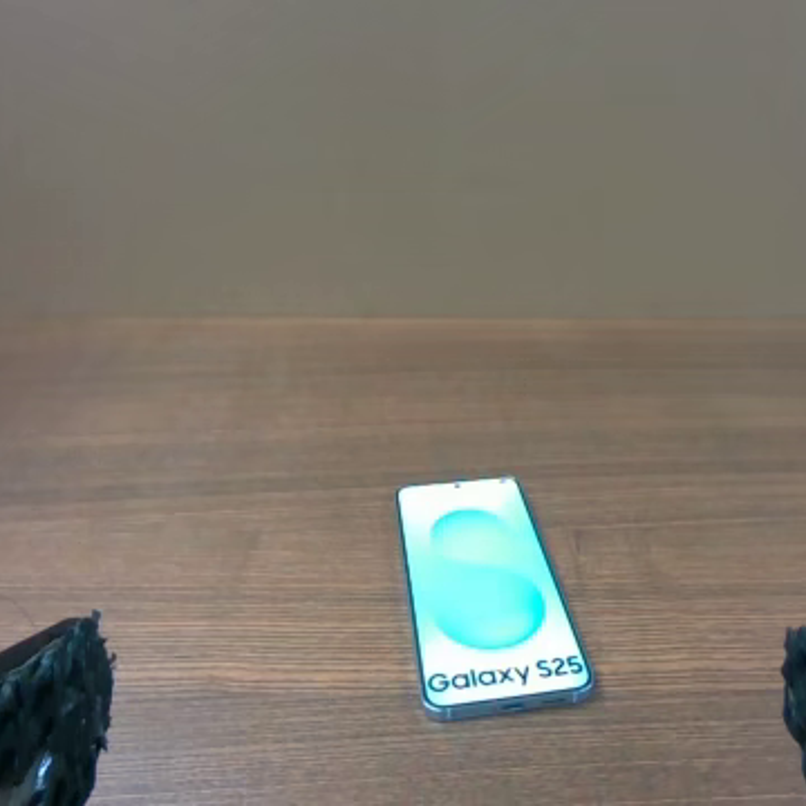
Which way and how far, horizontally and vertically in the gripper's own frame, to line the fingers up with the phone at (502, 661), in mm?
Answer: 17 millimetres right and 154 millimetres down
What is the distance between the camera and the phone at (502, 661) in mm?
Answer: around 299 millimetres
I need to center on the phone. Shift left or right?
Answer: right
